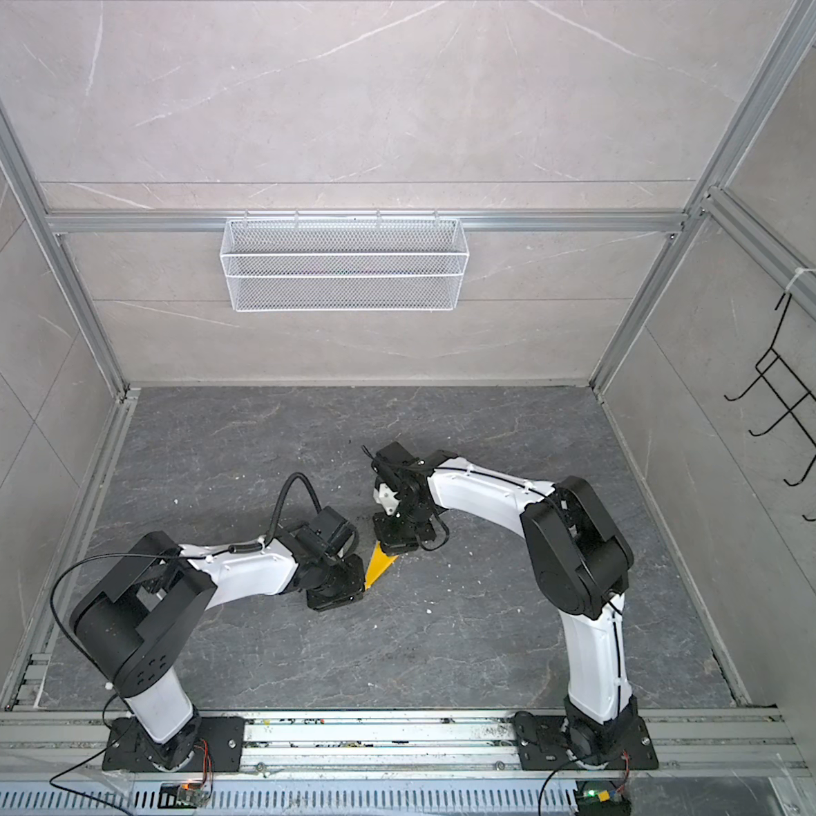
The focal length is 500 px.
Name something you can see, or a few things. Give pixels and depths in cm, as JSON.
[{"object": "aluminium front rail", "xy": [65, 745], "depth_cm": 76.1}, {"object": "aluminium corner frame post", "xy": [126, 396], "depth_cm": 124.9}]
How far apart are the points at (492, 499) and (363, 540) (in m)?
0.394
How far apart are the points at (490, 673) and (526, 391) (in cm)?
67.4
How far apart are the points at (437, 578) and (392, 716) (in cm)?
24.3
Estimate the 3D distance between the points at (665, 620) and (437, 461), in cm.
52.9
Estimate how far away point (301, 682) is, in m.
0.810
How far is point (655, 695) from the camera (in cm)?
79.9
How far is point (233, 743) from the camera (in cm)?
74.3
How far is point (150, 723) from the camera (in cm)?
59.0
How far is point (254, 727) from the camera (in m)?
0.774
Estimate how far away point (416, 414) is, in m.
1.181
